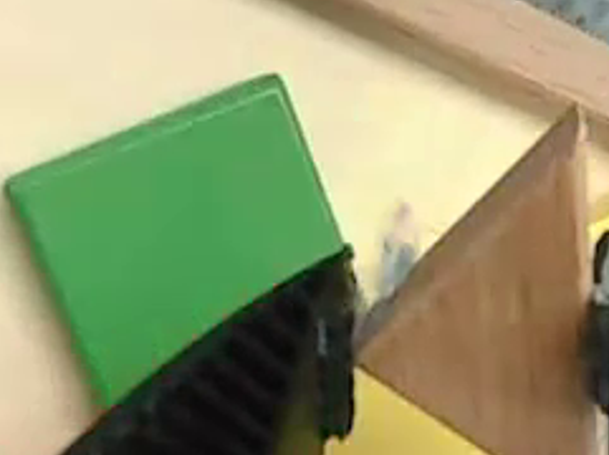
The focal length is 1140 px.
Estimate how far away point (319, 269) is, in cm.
12.2
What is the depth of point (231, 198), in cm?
14.1
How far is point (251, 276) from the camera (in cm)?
14.2
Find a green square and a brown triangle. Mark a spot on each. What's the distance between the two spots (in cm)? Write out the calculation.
Green square: at (173, 221), depth ≈ 13.9 cm
Brown triangle: at (476, 337), depth ≈ 11.5 cm
Difference in the image plane ≈ 3.7 cm
Depth difference = 13.9 - 11.5 = 2.4 cm
Straight-line distance = √(difference in the image plane² + depth difference²) = √(3.7² + 2.4²) = 4.4 cm
